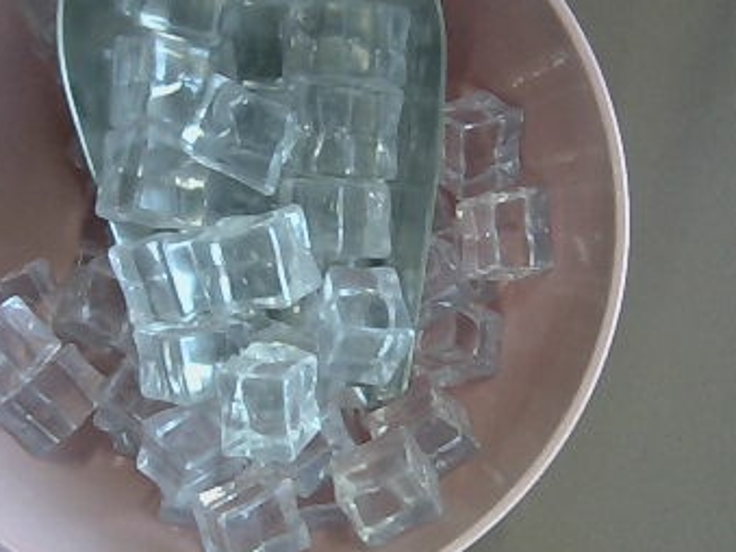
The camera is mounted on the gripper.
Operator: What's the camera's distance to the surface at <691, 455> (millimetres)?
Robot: Roughly 345 millimetres.
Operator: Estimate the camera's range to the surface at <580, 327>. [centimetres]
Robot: Around 26.3 centimetres.
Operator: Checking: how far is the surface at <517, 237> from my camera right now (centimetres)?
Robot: I'd say 28.8 centimetres.
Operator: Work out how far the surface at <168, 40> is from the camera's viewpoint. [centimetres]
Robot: The camera is 25.8 centimetres from the surface at <168, 40>.
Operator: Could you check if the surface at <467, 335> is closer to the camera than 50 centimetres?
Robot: Yes.
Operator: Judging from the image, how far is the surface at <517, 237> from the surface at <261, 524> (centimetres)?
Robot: Just about 10.8 centimetres.
